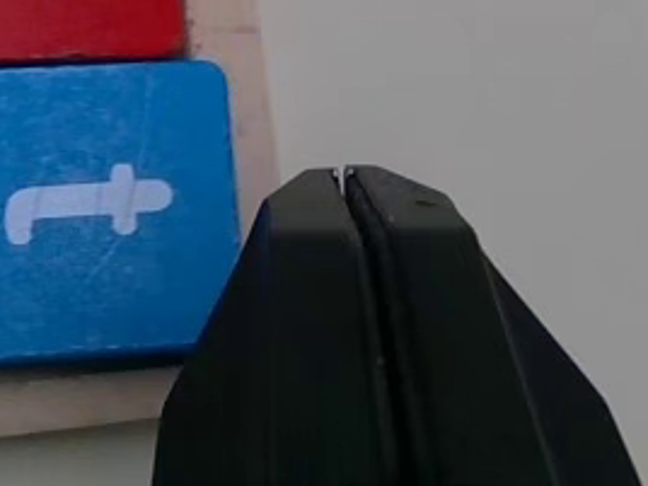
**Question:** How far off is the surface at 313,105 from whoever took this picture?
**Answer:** 5.1 inches

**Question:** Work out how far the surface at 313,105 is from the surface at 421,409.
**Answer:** 2.8 inches

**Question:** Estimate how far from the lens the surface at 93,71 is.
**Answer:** 4.1 inches

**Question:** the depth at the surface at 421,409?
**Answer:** 2.6 inches

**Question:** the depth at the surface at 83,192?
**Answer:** 4.0 inches

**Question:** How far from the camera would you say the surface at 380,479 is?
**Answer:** 2.5 inches

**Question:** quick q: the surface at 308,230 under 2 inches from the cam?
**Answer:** no

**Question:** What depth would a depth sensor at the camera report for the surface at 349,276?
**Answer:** 2.9 inches

